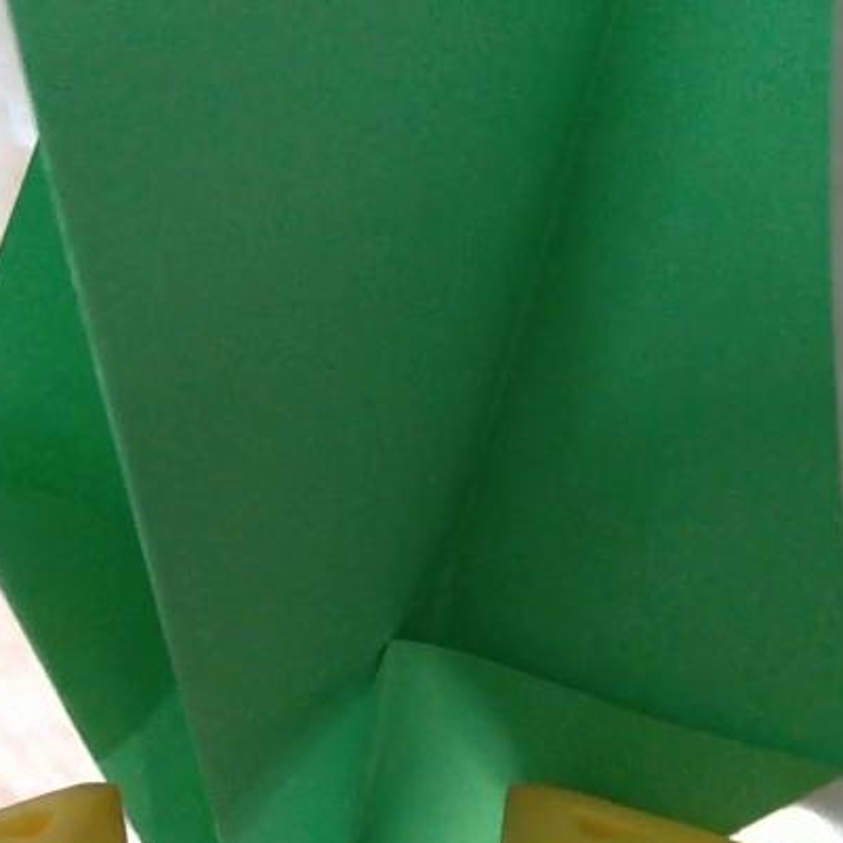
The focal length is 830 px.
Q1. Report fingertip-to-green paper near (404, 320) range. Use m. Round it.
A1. 0.06 m.

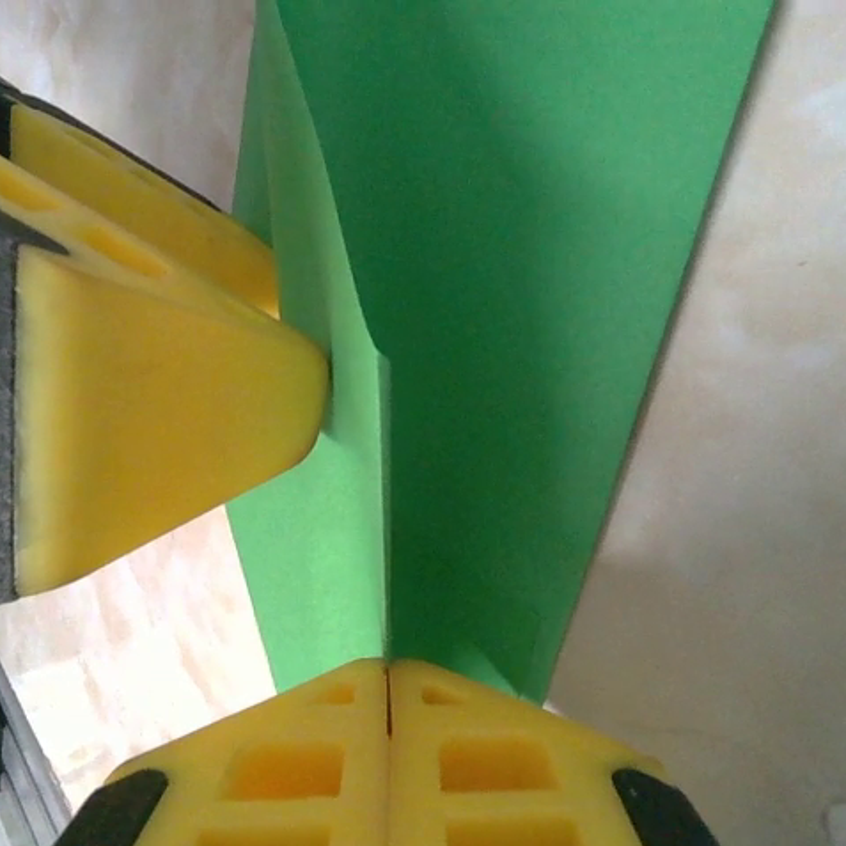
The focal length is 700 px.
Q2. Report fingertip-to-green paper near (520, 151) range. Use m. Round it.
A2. 0.07 m.

